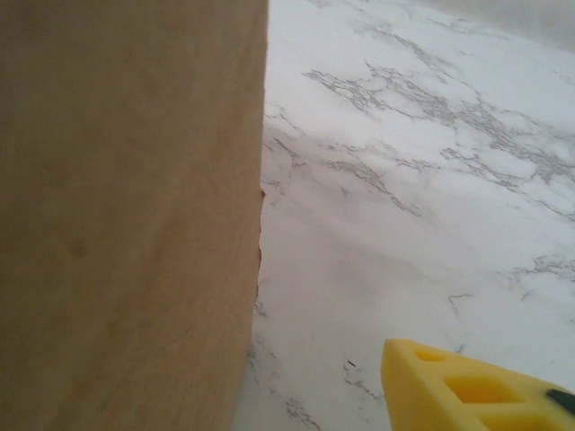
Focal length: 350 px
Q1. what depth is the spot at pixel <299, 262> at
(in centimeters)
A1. 18.4 centimeters.

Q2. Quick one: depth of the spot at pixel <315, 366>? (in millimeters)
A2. 157 millimeters.

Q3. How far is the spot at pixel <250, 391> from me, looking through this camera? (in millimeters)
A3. 148 millimeters.

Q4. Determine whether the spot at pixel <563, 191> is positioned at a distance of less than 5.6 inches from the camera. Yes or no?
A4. No.

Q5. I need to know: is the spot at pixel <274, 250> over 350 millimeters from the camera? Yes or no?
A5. No.

